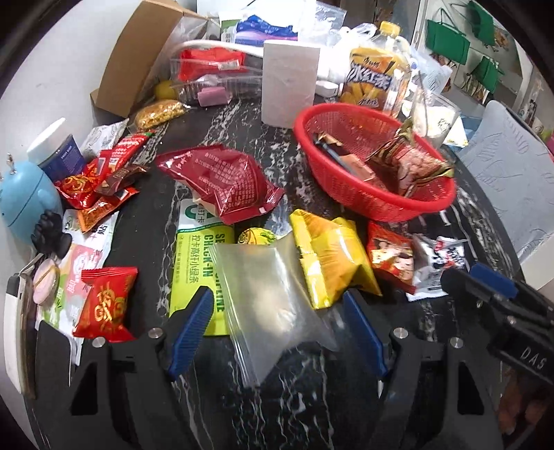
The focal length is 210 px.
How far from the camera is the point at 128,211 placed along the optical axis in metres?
0.186

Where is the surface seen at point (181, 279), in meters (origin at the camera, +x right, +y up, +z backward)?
(-0.069, -0.032, -0.141)

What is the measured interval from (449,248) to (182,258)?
23.1 centimetres

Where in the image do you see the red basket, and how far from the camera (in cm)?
(350,180), 14.0 cm

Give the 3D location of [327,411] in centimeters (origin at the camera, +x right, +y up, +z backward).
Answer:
(3.5, -12.0, -10.4)

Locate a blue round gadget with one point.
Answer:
[24, 201]

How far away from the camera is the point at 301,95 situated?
0.784 feet

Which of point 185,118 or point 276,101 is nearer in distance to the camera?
point 276,101

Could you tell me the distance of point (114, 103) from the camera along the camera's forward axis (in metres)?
0.255

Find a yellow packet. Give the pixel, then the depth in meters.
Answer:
(329,256), 0.126 meters

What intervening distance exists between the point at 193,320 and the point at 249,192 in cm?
10.0

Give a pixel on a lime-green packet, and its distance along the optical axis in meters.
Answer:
(197, 256), 0.153 meters

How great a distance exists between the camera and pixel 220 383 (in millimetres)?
113

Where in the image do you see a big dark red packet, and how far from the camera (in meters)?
[222, 180], 0.150 meters

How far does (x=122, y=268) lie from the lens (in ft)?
0.462

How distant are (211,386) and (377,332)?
11.1 cm

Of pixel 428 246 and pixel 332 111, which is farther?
pixel 332 111

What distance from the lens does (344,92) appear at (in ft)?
0.921

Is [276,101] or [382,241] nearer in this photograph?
[382,241]

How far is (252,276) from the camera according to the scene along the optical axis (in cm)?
12.2

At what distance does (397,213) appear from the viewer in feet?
0.514

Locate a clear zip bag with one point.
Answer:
(274, 294)

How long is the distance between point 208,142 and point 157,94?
224mm
